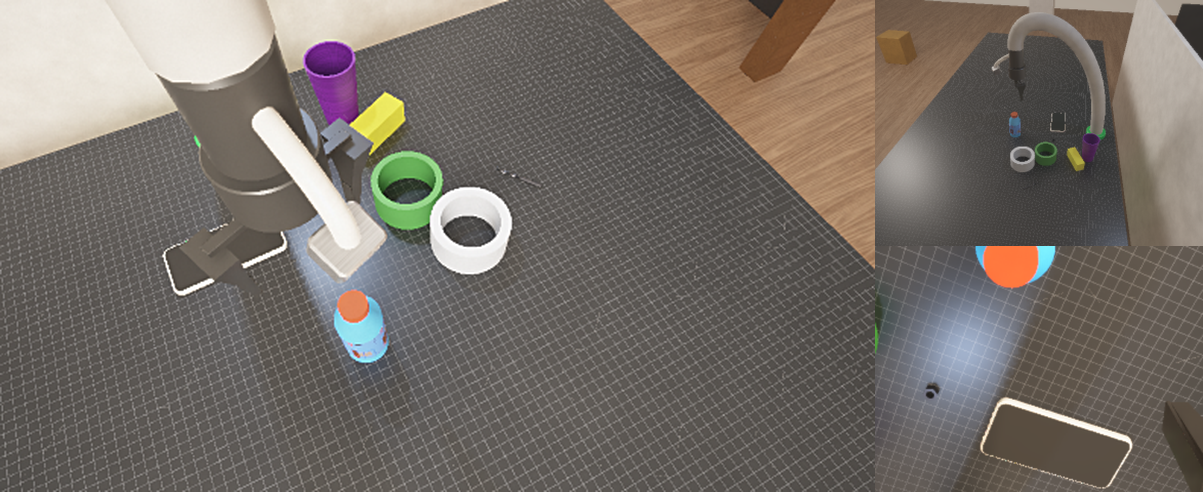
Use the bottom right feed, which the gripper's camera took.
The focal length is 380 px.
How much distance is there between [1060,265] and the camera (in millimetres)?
322

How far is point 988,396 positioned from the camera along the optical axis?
391mm

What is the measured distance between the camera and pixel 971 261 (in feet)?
1.05

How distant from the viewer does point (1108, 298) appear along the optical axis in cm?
33.7

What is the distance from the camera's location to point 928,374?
378 mm

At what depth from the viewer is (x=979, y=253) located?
0.23m

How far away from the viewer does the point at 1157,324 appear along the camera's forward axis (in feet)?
1.15

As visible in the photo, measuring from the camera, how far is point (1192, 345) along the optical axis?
36.0 centimetres
